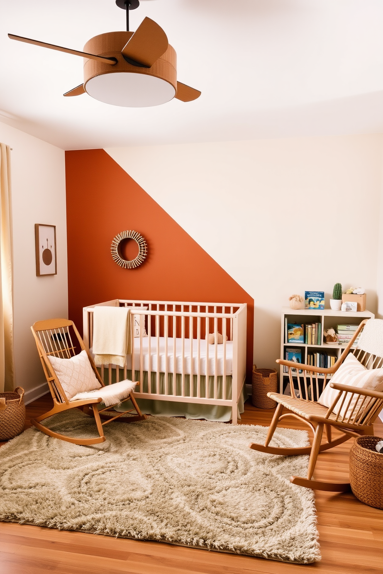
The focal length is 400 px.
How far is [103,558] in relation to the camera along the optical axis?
5.72 feet

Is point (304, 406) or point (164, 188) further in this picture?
point (164, 188)

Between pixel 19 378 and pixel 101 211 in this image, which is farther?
pixel 101 211

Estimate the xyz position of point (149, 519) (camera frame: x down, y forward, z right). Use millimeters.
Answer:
(1130, 1954, -202)

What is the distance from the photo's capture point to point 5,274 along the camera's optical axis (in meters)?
3.22

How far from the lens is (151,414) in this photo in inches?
136

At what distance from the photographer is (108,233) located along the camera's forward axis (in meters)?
4.28

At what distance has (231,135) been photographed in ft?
12.3

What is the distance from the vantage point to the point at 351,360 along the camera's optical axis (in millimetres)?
2691

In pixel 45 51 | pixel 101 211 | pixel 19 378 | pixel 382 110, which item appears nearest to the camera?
pixel 45 51

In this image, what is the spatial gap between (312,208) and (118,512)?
3.02 metres

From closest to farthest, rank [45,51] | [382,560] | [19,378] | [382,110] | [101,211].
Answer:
[382,560], [45,51], [382,110], [19,378], [101,211]

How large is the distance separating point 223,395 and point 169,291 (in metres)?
1.37

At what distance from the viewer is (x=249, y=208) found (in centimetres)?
394

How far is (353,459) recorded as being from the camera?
7.13 ft

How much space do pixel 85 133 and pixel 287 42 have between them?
215 cm

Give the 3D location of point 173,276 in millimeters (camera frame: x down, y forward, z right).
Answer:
(-106, 4156, -186)

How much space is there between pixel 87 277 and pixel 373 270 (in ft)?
9.46

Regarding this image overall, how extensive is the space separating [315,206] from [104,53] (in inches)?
106

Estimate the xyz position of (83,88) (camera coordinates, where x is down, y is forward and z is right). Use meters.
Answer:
(-0.98, 1.99, -0.53)

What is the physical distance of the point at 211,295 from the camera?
4.09 meters

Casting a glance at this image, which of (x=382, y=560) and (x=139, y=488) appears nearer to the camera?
(x=382, y=560)

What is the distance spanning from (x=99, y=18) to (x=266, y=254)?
2.54m
